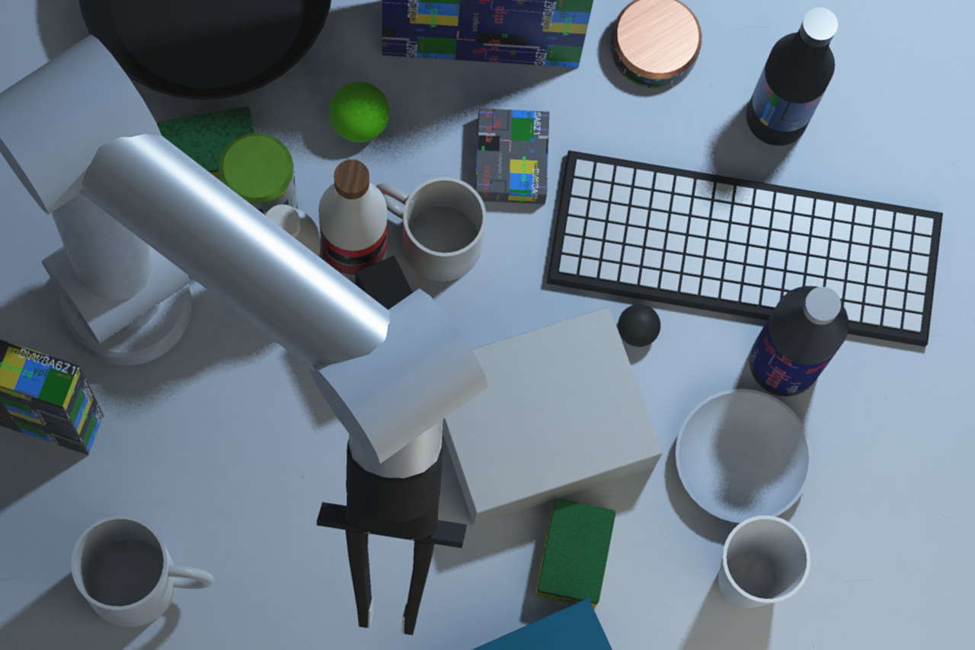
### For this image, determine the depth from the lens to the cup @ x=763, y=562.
2.17 metres from the camera.

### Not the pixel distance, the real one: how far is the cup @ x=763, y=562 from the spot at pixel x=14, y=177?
About 0.78 metres.

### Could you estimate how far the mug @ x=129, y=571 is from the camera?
I'd say 2.14 metres.

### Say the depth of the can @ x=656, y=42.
The can @ x=656, y=42 sits about 2.26 metres away.

